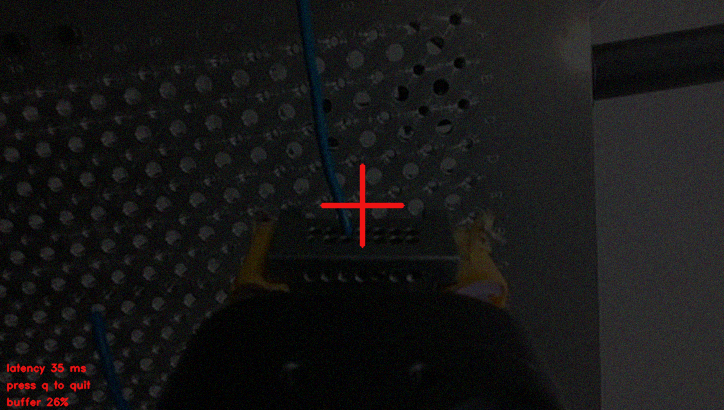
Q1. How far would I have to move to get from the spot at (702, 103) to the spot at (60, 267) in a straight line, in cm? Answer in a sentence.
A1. They're about 38.0cm apart.

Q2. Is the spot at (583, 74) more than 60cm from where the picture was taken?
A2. no

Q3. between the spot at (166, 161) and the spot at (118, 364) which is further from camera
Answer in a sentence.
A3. It's the spot at (118, 364).

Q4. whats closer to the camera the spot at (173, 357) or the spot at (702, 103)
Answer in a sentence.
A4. The spot at (702, 103) is closer to the camera.

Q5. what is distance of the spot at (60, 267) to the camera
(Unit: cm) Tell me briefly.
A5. Maybe 30.9cm.

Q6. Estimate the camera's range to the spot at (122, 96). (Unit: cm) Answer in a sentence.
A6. It's about 27.4cm away.

